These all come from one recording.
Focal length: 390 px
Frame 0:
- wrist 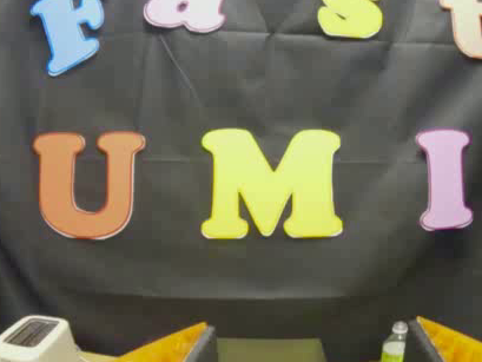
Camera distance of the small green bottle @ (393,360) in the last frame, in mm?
The small green bottle @ (393,360) in the last frame sits about 618mm away.
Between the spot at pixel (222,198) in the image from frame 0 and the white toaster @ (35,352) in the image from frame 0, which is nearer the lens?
Looks like the white toaster @ (35,352) in the image from frame 0.
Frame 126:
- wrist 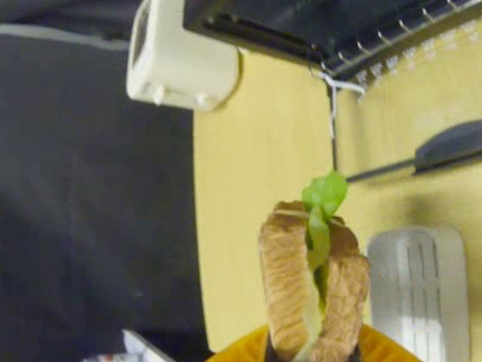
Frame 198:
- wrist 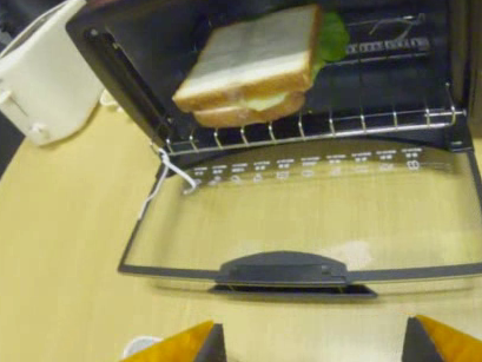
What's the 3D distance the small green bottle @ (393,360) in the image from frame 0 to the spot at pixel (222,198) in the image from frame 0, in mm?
572mm or so.
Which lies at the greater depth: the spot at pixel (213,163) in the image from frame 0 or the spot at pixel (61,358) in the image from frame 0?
Probably the spot at pixel (213,163) in the image from frame 0.
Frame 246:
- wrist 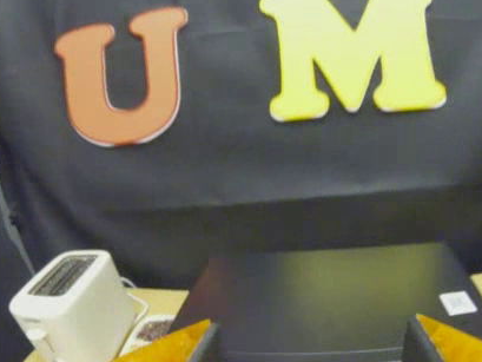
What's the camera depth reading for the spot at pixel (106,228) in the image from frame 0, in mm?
Its depth is about 931mm.
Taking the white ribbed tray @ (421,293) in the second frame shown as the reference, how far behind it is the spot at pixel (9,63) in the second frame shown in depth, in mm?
Estimated 572mm.
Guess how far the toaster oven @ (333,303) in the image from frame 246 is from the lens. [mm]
359mm from the camera.
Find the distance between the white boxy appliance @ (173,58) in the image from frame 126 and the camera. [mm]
Somewhere near 497mm.
